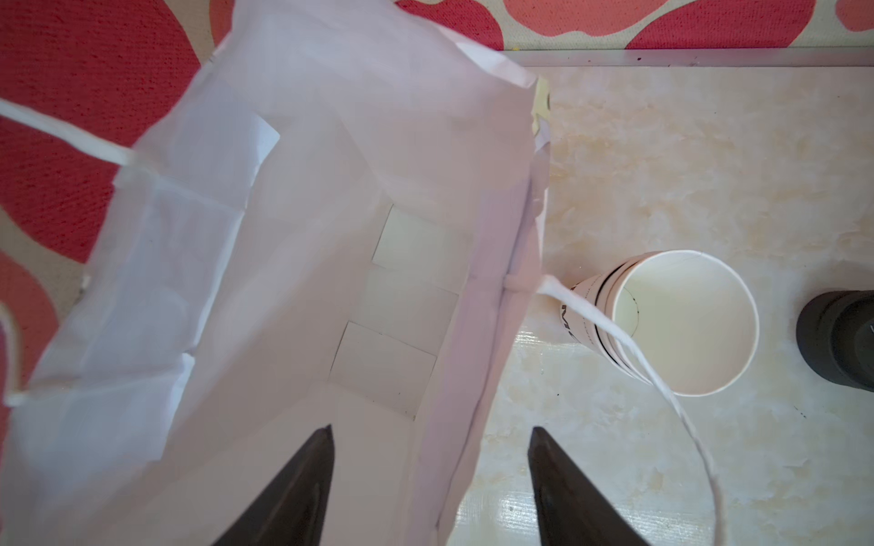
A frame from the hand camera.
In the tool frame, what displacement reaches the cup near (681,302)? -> right by 0.199 m; down by 0.043 m; forward by 0.138 m
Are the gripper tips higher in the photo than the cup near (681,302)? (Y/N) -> N
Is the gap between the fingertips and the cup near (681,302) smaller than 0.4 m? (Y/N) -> Y
